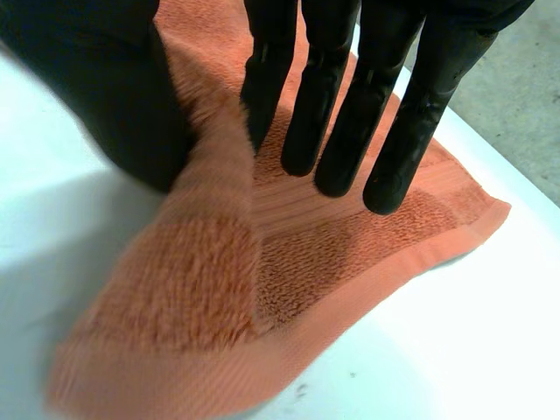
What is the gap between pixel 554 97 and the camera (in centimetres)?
50.9

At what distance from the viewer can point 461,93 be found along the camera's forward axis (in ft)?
1.883

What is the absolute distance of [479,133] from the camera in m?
0.576

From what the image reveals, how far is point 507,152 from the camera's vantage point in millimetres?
563

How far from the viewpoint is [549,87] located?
0.509 m

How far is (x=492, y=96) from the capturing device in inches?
21.71

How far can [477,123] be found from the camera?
57.5cm

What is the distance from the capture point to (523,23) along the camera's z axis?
503 millimetres

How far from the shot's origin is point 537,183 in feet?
1.807
